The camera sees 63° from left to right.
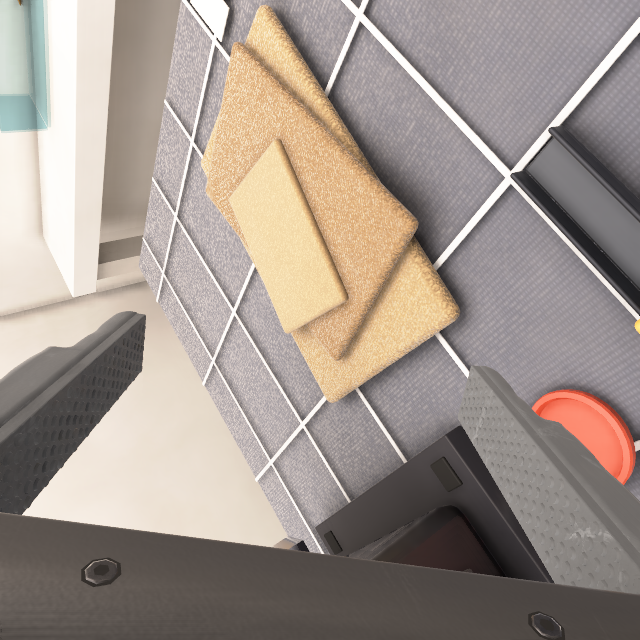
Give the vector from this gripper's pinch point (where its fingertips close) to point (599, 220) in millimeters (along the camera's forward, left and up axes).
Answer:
(130, -187, 84)

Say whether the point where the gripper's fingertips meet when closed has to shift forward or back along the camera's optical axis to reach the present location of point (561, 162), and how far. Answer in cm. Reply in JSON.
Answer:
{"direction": "forward", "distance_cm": 13.8}

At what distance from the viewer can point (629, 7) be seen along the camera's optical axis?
0.299m

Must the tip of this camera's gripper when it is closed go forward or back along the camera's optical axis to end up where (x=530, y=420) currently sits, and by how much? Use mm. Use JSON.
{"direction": "back", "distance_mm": 45}

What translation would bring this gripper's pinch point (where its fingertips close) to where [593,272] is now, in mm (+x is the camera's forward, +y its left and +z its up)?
(145, -191, 51)

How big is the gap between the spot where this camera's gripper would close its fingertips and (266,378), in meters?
0.574

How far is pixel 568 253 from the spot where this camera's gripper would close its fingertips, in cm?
25.1

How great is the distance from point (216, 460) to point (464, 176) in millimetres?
1082

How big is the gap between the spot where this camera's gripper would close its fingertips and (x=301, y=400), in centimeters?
51.3

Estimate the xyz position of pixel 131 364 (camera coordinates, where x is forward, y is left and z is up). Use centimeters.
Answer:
(18.8, 6.8, -1.6)

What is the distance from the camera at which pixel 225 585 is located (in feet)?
0.218

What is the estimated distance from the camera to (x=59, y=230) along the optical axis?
3.420 feet

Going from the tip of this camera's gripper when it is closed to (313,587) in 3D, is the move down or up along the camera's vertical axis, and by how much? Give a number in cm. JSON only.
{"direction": "down", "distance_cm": 1.6}

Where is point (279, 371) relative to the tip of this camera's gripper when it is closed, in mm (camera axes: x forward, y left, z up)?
(529, 52, -54)

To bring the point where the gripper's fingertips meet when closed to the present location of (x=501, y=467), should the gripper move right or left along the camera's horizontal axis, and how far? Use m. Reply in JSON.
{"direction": "right", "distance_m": 0.063}

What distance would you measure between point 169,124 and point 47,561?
81.2cm

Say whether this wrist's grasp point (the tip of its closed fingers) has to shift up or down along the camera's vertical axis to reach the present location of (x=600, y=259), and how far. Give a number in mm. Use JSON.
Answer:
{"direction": "up", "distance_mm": 58}

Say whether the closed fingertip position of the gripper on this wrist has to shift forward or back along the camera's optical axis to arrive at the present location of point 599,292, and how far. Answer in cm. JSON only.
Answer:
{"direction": "forward", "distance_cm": 15.1}

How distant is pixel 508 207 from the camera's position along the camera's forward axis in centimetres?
39.3

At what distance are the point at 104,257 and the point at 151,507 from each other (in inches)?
22.75
